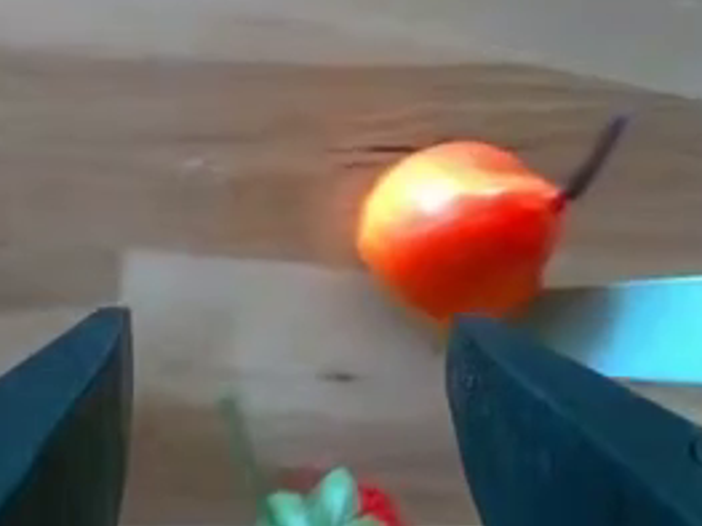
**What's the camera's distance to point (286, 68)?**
15.2 centimetres.

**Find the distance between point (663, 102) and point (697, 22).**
2.2 centimetres.

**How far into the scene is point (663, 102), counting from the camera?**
19.2 centimetres.

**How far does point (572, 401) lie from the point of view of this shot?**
8.3 centimetres.

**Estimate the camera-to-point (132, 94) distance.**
13.8 centimetres.

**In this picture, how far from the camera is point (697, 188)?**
19.5 centimetres.

